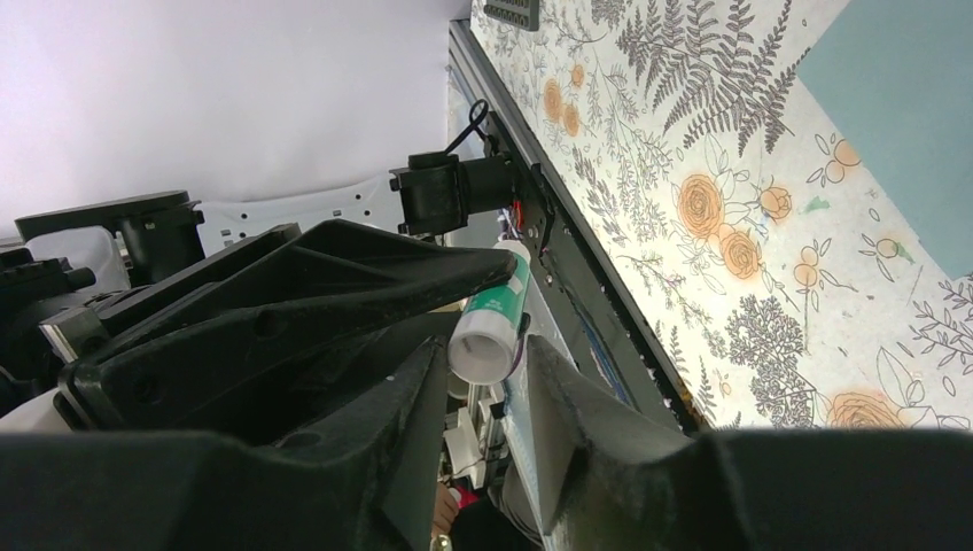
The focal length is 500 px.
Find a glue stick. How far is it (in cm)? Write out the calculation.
Pixel: (484, 335)
Edges: (466, 307), (520, 317)
Apparent size = √((520 − 466)² + (317 − 307)²) = 55 px
True size ≈ 1.7 cm
Depth = focal length × true size ÷ apparent size = 500 × 1.7 ÷ 55 = 15.5 cm
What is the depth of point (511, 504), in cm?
107.5
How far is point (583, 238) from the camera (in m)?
0.465
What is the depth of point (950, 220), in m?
0.178
